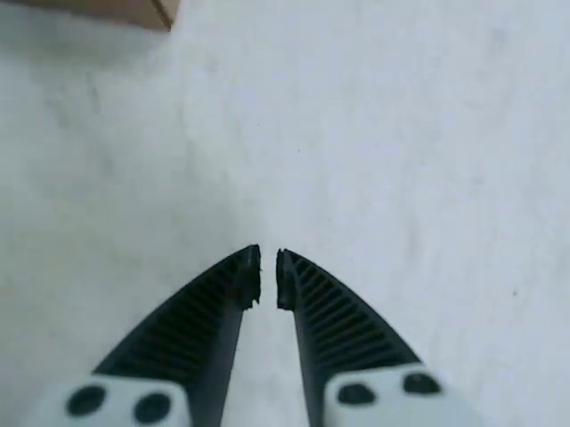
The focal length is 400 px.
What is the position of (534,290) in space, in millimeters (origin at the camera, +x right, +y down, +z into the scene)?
(101, 32, 170)

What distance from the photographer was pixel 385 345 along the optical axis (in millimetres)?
94

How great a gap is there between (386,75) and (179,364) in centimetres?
14.4

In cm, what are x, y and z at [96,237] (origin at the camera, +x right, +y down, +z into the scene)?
(-8.2, 1.0, 16.8)

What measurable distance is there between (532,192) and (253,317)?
0.426 feet

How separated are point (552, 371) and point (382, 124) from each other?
0.13 metres

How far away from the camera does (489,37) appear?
0.18 metres

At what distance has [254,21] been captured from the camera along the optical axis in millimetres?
177

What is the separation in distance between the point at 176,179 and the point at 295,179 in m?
0.05

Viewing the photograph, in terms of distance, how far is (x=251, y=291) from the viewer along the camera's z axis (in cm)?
12.1

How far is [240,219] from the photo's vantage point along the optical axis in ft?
0.56

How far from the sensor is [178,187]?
17.0 centimetres

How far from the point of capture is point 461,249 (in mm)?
170

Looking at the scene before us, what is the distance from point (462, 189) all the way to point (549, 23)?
8.6 cm

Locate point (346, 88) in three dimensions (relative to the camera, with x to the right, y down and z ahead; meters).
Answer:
(0.022, -0.054, 0.175)

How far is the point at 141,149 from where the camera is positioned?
6.77 inches

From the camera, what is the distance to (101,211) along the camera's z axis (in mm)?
169

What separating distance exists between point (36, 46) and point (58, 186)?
0.06 metres
